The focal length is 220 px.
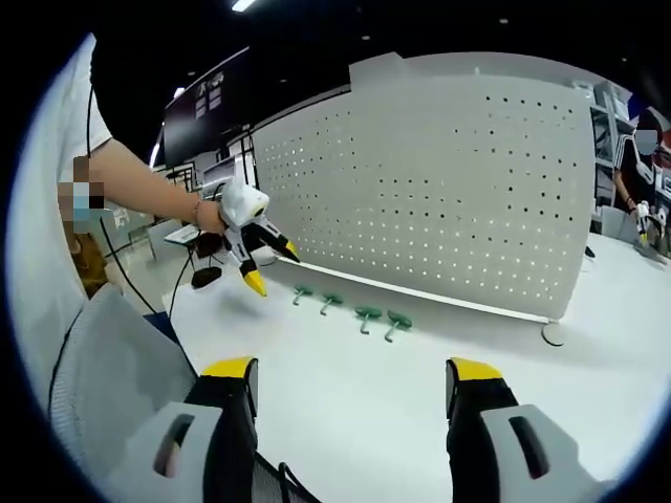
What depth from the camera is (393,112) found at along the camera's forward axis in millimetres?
288

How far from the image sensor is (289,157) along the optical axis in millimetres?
451

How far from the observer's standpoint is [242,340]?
0.318 metres

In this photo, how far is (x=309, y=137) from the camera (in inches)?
15.74

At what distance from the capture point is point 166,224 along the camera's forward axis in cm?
324.7

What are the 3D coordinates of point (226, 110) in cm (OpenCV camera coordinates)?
(-43.1, -52.3, 57.0)

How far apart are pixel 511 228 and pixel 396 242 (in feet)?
0.642

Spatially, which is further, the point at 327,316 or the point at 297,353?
the point at 327,316

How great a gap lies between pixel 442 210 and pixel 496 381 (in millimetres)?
283

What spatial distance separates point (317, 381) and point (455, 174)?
337mm

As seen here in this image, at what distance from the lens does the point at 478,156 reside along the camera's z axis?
24.6cm

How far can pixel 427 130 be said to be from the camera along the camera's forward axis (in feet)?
0.896

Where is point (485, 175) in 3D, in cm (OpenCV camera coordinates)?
(19.1, -11.5, 25.1)

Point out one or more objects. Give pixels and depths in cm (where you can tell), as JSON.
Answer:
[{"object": "small round disc", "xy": [554, 333]}, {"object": "pegboard", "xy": [440, 189], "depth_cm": 29.9}, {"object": "hooks", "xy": [366, 313], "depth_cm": 35.3}]

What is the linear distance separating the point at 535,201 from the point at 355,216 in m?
0.310

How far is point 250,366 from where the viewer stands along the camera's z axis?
0.090 metres

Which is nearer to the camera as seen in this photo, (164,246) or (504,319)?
(504,319)

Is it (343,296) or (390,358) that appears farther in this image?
(343,296)
